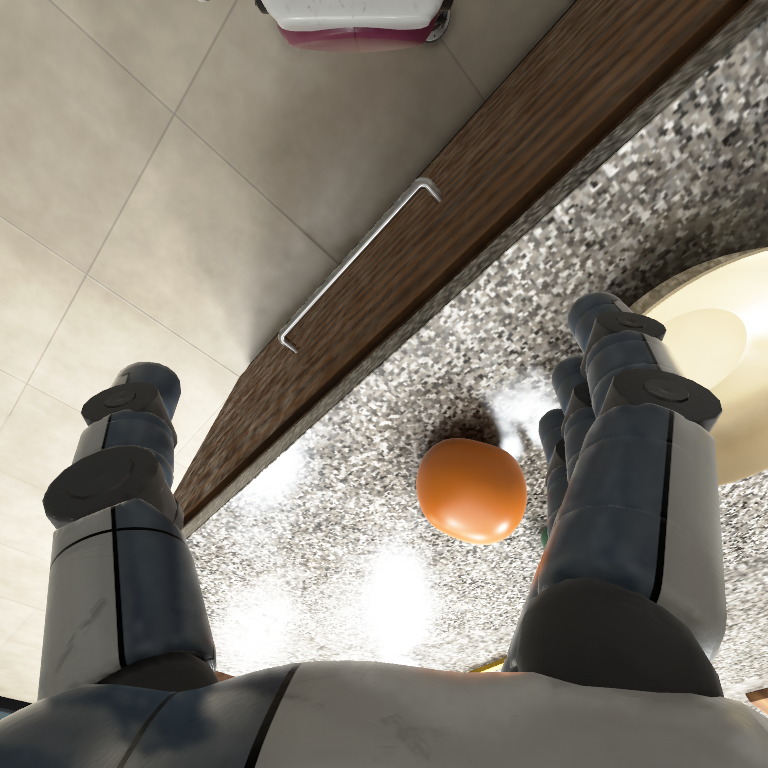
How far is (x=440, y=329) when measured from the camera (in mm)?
368

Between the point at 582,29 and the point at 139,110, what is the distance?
1062 mm

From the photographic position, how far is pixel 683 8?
37.4cm

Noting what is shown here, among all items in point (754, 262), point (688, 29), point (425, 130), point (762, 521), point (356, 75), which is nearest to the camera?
point (754, 262)

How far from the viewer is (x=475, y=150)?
68.6cm

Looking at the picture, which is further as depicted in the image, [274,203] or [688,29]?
[274,203]

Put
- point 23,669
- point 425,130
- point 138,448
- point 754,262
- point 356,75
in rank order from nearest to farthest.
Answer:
1. point 138,448
2. point 754,262
3. point 356,75
4. point 425,130
5. point 23,669

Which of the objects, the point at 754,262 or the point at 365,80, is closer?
the point at 754,262

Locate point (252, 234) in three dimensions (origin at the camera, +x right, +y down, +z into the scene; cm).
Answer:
(-41.2, -46.8, 118.8)

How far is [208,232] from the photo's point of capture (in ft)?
3.881

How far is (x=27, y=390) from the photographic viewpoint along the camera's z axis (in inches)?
59.04

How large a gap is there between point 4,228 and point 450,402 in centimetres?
153.5

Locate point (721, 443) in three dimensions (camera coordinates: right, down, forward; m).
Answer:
(0.367, 0.065, 0.413)

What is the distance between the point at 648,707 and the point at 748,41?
405 millimetres

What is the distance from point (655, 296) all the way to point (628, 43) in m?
0.350

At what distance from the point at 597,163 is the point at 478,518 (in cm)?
32.6

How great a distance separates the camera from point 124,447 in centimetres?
9.1

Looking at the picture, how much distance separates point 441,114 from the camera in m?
1.025

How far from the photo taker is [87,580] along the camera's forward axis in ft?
0.207

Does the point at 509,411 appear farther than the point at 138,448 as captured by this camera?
Yes

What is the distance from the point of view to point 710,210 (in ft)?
1.022

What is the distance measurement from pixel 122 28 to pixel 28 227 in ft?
2.119

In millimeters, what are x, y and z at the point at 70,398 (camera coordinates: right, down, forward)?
(-1260, 58, 1524)
